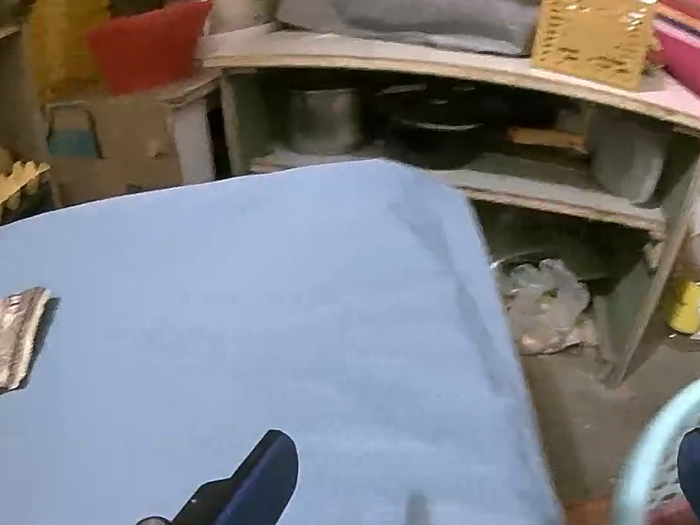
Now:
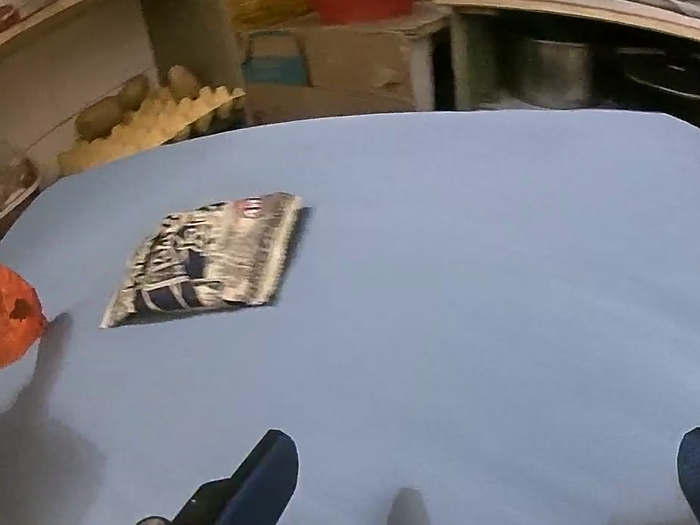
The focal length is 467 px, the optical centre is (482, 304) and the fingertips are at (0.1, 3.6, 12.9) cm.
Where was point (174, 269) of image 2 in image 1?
out of view
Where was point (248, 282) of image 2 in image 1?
[8, 370]
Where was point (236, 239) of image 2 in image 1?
[2, 333]
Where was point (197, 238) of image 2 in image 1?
out of view
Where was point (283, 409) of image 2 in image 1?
[46, 479]
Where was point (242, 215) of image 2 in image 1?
[7, 310]
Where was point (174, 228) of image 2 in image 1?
out of view
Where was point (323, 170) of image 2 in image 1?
[70, 260]
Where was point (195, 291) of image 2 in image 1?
out of view
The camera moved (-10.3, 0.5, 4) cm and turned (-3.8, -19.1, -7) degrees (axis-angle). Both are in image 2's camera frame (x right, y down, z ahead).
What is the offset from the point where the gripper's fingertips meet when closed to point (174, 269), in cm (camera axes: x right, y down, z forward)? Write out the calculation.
Match in image 1: out of view, so can't triangulate
Depth by eye ≈ 21.7 cm
Right of the camera ≈ -17.1 cm
Down from the camera ≈ -2.0 cm
Offset = (right, down, depth) - fingertips = (-17.1, -2.0, 21.7) - (0.1, 3.6, 12.9) = (-17.2, -5.6, 8.8) cm
Would the fingertips close on that exact spot? no
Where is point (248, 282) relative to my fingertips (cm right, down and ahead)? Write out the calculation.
Match in image 1: (8, 370)
Lens distortion: too large to triangulate
Depth by eye ≈ 21.9 cm
Right of the camera ≈ -12.0 cm
Down from the camera ≈ -1.1 cm
Offset = (right, down, depth) - fingertips = (-12.0, -1.1, 21.9) - (0.1, 3.6, 12.9) = (-12.1, -4.7, 9.0) cm
Would the fingertips close on that exact spot? no
